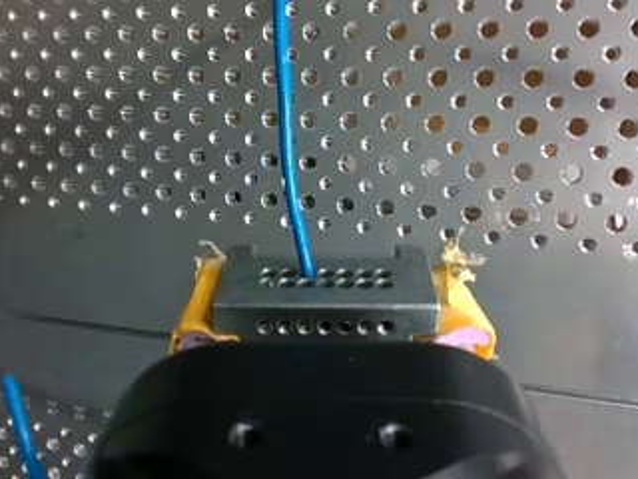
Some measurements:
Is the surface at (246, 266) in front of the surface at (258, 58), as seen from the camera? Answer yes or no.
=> yes
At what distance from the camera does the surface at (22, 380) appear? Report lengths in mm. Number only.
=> 369
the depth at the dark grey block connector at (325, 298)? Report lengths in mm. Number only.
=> 110
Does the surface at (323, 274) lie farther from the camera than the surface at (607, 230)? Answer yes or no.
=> no
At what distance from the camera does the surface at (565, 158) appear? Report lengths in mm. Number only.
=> 258
